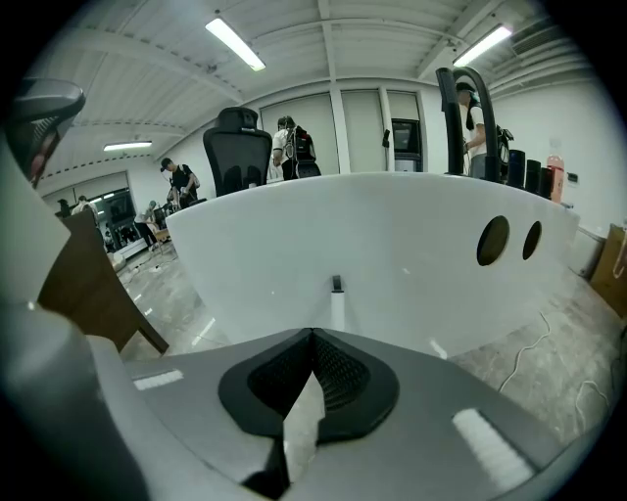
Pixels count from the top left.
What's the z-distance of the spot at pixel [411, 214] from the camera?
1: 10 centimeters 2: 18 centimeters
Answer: 2
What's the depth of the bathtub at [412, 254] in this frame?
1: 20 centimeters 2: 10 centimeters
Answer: 1
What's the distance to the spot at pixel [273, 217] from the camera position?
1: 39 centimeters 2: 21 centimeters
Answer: 2
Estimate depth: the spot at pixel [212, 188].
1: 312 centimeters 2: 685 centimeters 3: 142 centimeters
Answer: 1
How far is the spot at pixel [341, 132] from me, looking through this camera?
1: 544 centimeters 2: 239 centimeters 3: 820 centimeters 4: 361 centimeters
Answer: 2
